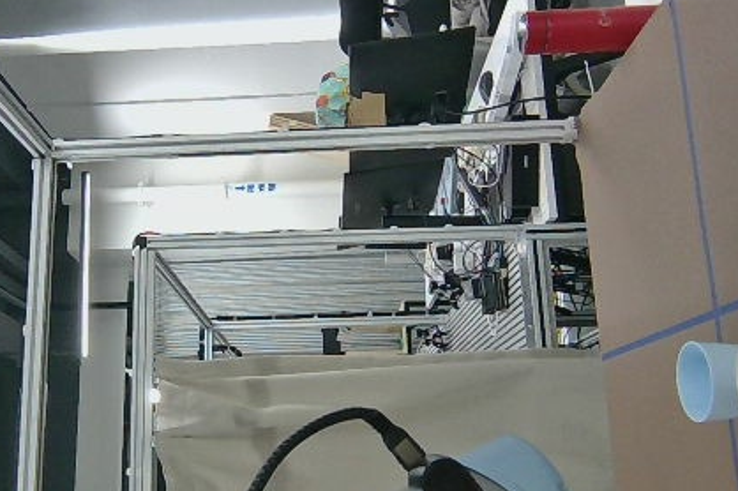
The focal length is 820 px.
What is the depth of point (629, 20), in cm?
119.1
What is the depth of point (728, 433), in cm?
88.5
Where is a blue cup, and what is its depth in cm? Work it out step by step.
Position in the image: (708, 366)
Edges: (706, 342), (711, 420)
Size in pixels = sqrt((711 - 706)^2 + (420 - 342)^2) = 78 px
Physical size: about 7.0 cm
Depth = focal length * physical size / size in pixels = 820 * 7.0 / 78 = 73.6 cm
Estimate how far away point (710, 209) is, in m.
0.910
